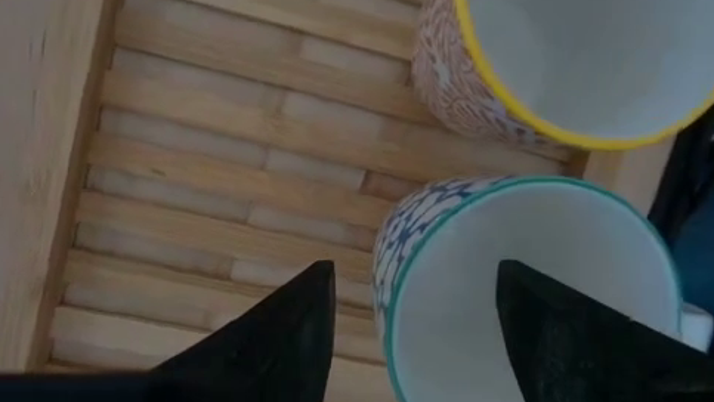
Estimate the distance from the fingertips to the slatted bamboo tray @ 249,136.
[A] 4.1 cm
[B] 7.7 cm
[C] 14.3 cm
[C]
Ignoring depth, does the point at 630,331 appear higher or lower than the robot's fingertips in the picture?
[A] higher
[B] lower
[B]
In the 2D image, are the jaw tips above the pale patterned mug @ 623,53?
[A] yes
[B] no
[B]
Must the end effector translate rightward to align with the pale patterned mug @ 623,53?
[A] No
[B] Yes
[B]
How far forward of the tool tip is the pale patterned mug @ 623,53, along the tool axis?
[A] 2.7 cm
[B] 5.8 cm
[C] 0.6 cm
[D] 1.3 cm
[B]
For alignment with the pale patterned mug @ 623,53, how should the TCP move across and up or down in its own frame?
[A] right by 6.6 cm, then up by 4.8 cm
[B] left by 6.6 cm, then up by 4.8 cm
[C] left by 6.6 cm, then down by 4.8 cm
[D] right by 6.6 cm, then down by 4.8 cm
[A]
